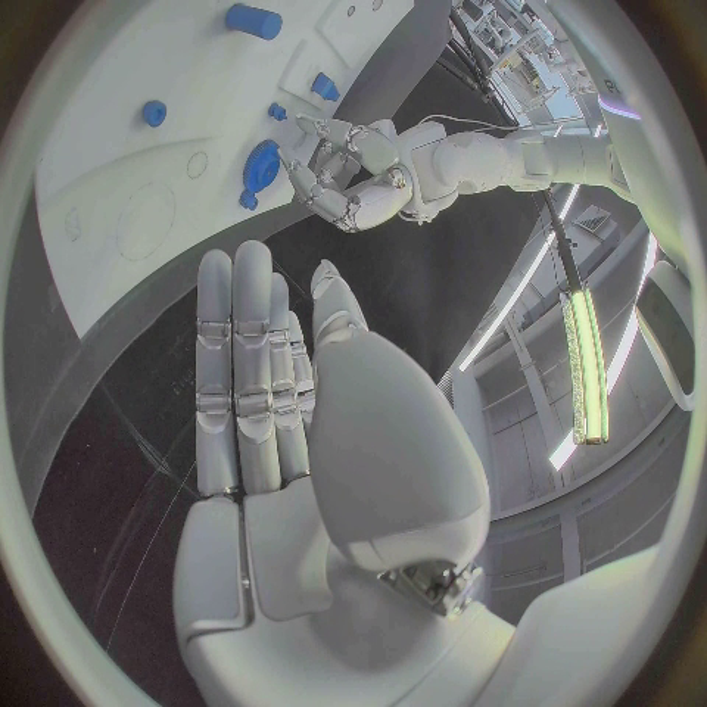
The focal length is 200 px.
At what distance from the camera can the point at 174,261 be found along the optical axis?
182mm

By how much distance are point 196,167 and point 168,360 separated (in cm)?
69.0

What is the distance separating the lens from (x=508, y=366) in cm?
220.0

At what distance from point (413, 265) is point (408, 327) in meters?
0.302

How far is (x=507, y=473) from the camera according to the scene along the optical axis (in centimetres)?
168.0

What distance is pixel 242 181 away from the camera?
0.658ft

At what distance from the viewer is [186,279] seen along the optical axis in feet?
0.716

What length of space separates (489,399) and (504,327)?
83.8cm

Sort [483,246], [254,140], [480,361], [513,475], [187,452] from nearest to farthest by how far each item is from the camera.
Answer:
[254,140]
[187,452]
[483,246]
[513,475]
[480,361]

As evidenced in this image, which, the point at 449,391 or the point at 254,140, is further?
the point at 449,391

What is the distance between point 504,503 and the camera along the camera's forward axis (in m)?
1.541

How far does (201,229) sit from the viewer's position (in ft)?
0.616

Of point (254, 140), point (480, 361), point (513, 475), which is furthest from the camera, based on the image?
point (480, 361)

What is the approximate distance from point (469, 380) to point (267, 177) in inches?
107.27

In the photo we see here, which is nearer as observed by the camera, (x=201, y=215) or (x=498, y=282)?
(x=201, y=215)

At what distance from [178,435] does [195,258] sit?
1.957 ft

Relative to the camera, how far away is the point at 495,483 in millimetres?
1726

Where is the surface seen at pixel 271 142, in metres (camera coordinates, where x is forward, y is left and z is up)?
(0.188, 0.095, 0.214)

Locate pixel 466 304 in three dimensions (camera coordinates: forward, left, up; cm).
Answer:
(106.1, -72.1, 23.2)

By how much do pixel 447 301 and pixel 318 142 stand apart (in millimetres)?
1015

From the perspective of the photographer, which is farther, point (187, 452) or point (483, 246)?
point (483, 246)

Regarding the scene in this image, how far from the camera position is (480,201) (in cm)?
77.0

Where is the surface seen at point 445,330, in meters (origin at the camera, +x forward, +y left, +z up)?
(1.169, -0.627, 0.109)
